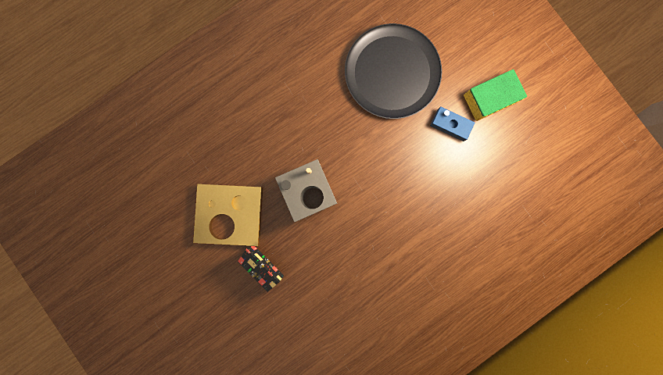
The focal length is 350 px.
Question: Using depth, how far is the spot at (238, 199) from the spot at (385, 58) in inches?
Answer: 16.3

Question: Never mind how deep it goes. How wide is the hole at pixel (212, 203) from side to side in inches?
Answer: 0.6

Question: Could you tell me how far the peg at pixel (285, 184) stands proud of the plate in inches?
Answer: 0.3

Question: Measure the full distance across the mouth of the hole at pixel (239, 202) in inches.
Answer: 1.2

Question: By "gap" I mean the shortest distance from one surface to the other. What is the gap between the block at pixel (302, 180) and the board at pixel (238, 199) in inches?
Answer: 1.5

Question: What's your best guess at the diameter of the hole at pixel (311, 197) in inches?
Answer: 1.7

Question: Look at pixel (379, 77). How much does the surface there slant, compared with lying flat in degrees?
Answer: 0

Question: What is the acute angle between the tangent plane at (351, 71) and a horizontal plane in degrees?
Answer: 21

